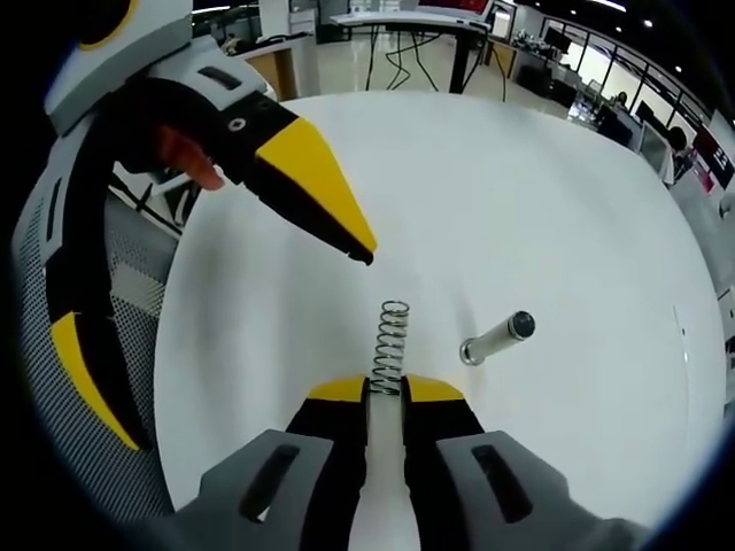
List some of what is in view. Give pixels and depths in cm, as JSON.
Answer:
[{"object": "short metal pin", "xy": [496, 339], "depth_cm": 9.3}, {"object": "small steel spring", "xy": [391, 339], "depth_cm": 13.3}]

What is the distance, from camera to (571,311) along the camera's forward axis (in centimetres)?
14.0

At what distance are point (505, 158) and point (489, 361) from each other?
0.22 m

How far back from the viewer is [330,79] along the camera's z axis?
2049 millimetres

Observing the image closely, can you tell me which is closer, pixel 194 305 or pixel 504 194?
pixel 194 305

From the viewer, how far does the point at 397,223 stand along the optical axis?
176 millimetres

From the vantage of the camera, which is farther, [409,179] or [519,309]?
[409,179]

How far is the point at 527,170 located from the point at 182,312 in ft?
1.18

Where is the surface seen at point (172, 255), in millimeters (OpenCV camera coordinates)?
(-189, -15, 166)

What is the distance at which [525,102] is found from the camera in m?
2.57

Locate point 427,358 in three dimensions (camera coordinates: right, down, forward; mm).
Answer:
(28, 49, 129)

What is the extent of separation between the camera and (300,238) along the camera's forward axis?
0.17 metres

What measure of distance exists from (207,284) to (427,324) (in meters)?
0.16

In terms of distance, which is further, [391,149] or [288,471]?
[391,149]

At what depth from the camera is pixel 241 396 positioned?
114mm

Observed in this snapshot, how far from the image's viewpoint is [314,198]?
0.07 metres

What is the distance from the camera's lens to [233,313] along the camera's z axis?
139 mm

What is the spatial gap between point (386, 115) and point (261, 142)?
272 mm
